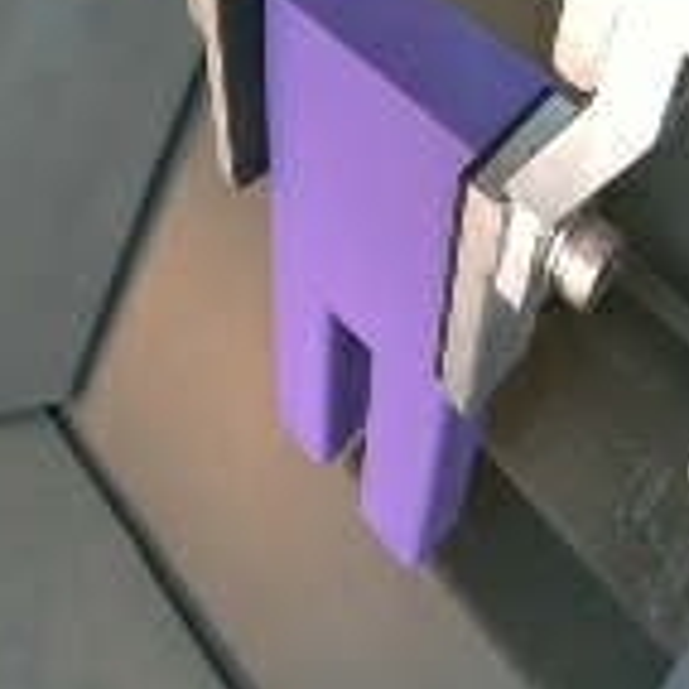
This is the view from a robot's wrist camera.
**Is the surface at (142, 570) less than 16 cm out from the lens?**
No.

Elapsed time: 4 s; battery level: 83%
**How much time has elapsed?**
4 s

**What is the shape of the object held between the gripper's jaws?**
A rectangular block with a notch, leaving two prongs

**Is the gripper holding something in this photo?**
Yes, it is.

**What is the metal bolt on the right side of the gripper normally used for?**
It is used to fasten parts together.

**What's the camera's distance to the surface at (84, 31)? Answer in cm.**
34.0 cm.

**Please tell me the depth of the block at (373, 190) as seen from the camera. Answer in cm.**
13.8 cm.

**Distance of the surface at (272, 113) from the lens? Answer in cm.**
15.1 cm.

